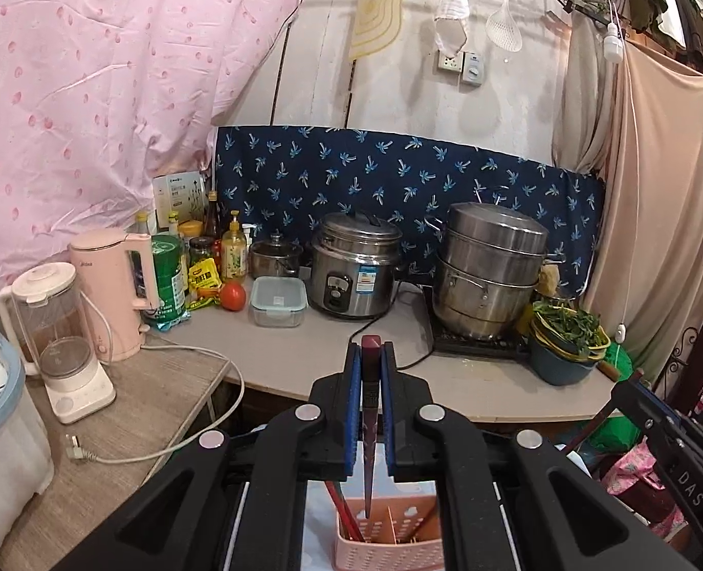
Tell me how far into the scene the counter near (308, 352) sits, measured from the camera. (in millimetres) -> 725
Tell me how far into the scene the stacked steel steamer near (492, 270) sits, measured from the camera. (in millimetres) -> 682
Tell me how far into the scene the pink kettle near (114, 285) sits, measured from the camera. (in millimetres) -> 477
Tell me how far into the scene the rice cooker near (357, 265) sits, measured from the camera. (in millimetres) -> 805
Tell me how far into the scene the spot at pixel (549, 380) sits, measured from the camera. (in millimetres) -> 674
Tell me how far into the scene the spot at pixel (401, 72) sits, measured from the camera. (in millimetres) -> 941
